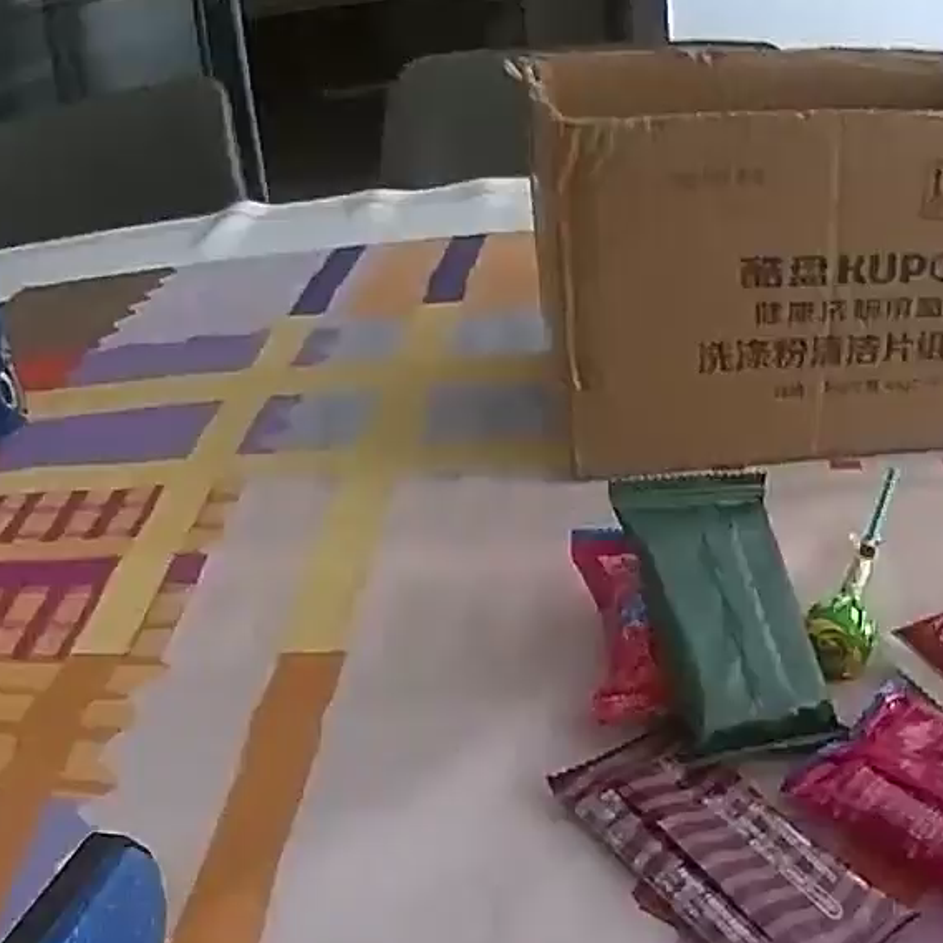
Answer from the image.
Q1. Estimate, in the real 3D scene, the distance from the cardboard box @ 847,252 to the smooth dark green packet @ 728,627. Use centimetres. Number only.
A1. 15.8

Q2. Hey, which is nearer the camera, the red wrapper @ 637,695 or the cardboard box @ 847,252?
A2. red wrapper

